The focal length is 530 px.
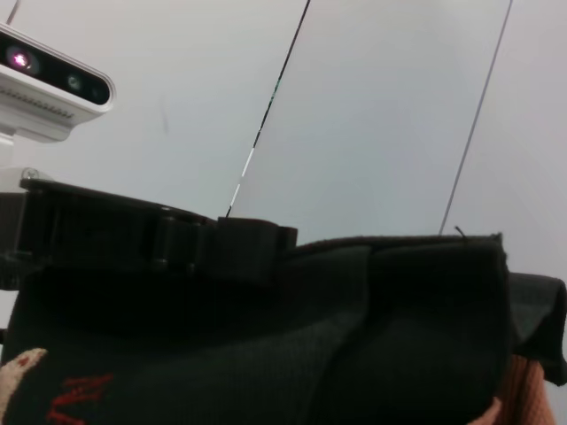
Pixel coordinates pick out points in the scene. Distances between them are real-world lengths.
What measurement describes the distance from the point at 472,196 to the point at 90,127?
1.702 feet

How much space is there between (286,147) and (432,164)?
0.907 feet

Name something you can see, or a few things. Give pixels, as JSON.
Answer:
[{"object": "bag", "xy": [354, 336]}]

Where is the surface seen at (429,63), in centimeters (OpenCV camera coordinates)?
(18.8, -20.3, 72.6)

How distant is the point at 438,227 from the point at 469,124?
0.438 feet

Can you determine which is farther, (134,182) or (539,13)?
(134,182)

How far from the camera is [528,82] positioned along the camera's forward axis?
0.613 meters

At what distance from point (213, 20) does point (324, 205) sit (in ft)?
1.178

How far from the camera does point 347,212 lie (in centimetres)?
71.9

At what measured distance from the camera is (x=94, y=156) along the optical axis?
767mm

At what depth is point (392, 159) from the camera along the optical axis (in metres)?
0.703

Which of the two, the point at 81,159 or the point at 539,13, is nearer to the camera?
the point at 539,13

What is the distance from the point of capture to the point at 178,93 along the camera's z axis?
836 mm

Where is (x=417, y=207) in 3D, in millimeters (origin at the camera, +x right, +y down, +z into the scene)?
(154, -8, 647)

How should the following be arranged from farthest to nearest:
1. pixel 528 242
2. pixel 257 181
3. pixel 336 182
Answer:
pixel 257 181, pixel 336 182, pixel 528 242

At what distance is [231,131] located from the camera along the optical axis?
35.55 inches

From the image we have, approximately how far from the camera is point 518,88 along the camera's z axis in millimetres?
619

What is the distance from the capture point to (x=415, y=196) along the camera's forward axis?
65.7 cm
